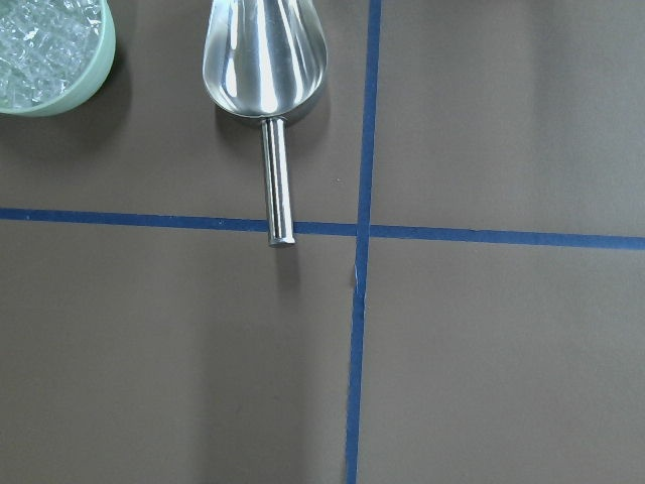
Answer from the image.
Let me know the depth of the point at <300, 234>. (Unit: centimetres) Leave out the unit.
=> 38.3
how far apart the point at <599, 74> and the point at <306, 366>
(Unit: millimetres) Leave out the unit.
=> 334
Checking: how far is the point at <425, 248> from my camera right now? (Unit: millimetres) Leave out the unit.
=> 375
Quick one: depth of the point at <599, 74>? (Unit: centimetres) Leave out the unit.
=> 37.6
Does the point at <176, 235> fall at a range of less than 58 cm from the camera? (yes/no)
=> Yes
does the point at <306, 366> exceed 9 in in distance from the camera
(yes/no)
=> Yes
